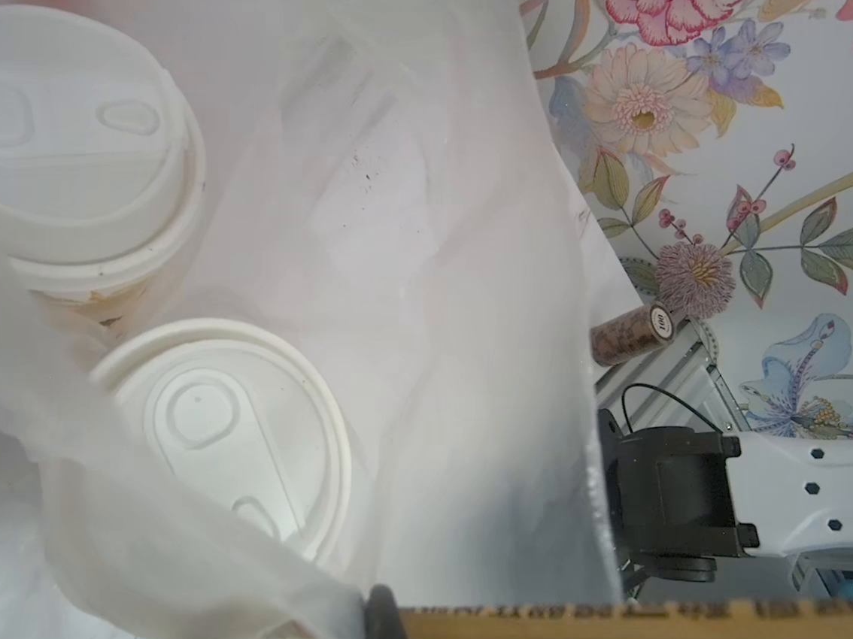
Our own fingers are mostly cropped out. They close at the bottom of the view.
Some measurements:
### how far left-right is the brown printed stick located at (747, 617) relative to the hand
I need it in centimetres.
right by 5.0 cm

